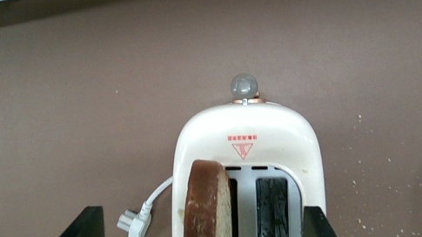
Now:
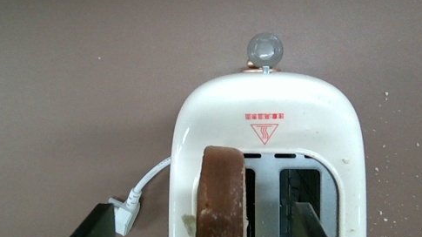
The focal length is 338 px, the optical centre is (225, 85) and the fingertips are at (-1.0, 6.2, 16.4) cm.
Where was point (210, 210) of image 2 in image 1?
[194, 201]
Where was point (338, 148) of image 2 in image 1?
[299, 161]
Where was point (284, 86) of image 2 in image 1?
[256, 114]
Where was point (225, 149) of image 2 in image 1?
[208, 161]
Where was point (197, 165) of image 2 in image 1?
[188, 173]
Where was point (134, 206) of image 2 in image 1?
[146, 217]
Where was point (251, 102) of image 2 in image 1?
[233, 127]
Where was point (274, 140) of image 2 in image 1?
[250, 156]
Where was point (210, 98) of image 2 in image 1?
[201, 124]
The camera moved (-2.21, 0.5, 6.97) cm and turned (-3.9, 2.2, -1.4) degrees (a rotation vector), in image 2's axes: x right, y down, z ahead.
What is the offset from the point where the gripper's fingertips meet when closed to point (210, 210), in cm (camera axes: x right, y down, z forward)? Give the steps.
In image 1: (194, 201)
Lens distortion: small
Corrected for the turn = (194, 201) rotated by (3.9, -2.2, 1.4) degrees = (179, 175)
Shift in y = 175 − 210 = -35 px
Pixels from centre = 175 − 85 = 90 px
Depth = (focal length × move down − pixels from centre × move ahead) ÷ shift = (338 × 0.5 − 90 × 6.97) ÷ (-35) = (169 − 627.3) ÷ (-35) = -458.3 ÷ (-35) = 13.1 cm
Right of the camera = (x − centre x) × depth ÷ focal length = (210 − 225) × 13.1 ÷ 338 = -0.6 cm
Down from the camera = (y − centre y) × depth ÷ focal length = (210 − 85) × 13.1 ÷ 338 = 4.8 cm
From the fingertips = (right, down, depth) − fingertips = (-0.6, 4.8, 13.1) − (-1.0, 6.2, 16.4) = (0.4, -1.4, -3.3) cm
Between the fingers? maybe
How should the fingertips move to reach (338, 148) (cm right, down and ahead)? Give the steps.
In image 1: (299, 161)
Lens distortion: small
Corrected for the turn = (299, 161) rotated by (3.9, -2.2, 1.4) degrees = (283, 138)
Shift in x = 283 − 338 = -55 px
Pixels from centre = 283 − 225 = 58 px
Depth = (focal length × move right − pixels from centre × move ahead) ÷ shift = (338 × (-2.21) − 58 × 6.97) ÷ (-55) = (-746.98 − 404.26) ÷ (-55) = -1151.24 ÷ (-55) = 20.9 cm
Right of the camera = (x − centre x) × depth ÷ focal length = (338 − 225) × 20.9 ÷ 338 = 7.0 cm
Down from the camera = (y − centre y) × depth ÷ focal length = (148 − 85) × 20.9 ÷ 338 = 3.9 cm
From the fingertips = (right, down, depth) − fingertips = (7.0, 3.9, 20.9) − (-1.0, 6.2, 16.4) = (8.0, -2.3, 4.5) cm
Between the fingers? no
